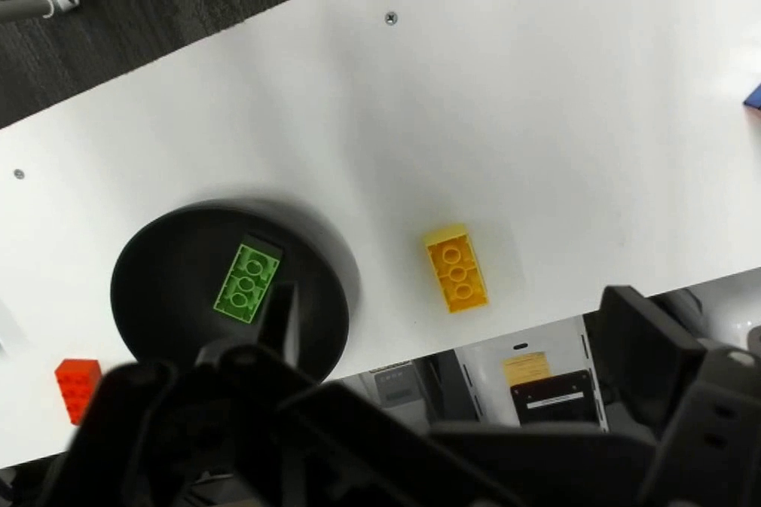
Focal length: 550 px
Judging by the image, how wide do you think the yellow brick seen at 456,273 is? 33 millimetres.
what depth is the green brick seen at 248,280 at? 435 millimetres.
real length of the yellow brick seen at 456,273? 67 millimetres.
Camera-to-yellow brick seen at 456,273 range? 424 millimetres.
